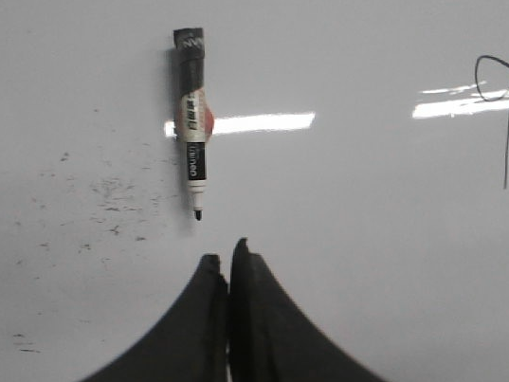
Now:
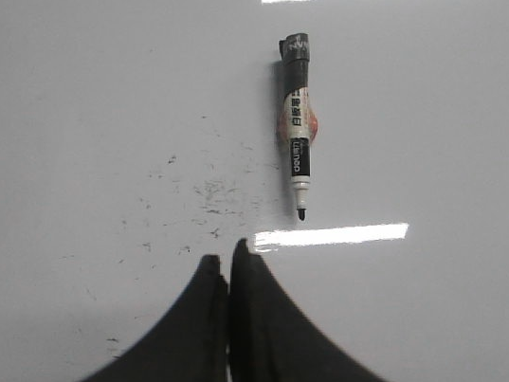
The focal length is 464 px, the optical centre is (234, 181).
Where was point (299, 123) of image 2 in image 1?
[194, 127]
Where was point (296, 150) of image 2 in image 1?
[192, 154]
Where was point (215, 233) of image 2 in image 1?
[115, 230]
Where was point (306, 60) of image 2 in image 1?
[201, 58]
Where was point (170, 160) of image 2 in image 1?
[62, 158]
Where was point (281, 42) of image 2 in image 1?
[175, 32]
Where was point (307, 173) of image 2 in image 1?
[203, 177]
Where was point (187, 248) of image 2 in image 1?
[87, 246]
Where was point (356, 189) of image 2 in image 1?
[250, 181]
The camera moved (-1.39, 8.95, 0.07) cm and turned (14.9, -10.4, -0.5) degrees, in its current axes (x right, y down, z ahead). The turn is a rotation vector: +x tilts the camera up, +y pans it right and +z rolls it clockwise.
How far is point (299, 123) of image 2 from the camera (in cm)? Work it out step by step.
Match in image 1: (194, 127)
Lens distortion: small
Corrected for the turn = (194, 127) rotated by (-14.9, 10.4, 0.5) degrees = (279, 249)
Disparity in y = 249 − 123 = 126 px
Pixels from centre = 249 − 181 = 68 px
Depth = (focal length × move down − pixels from centre × move ahead) ÷ disparity = (464 × 8.95 − 68 × 0.07) ÷ 126 = (4152.8 − 4.76) ÷ 126 = 4148.04 ÷ 126 = 32.9 cm
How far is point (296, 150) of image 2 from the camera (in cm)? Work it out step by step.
Match in image 1: (192, 154)
Lens distortion: small
Corrected for the turn = (192, 154) rotated by (-14.9, 10.4, 0.5) degrees = (277, 276)
Disparity in y = 276 − 150 = 126 px
Pixels from centre = 276 − 181 = 95 px
Depth = (focal length × move down − pixels from centre × move ahead) ÷ disparity = (464 × 8.95 − 95 × 0.07) ÷ 126 = (4152.8 − 6.65) ÷ 126 = 4146.15 ÷ 126 = 32.9 cm
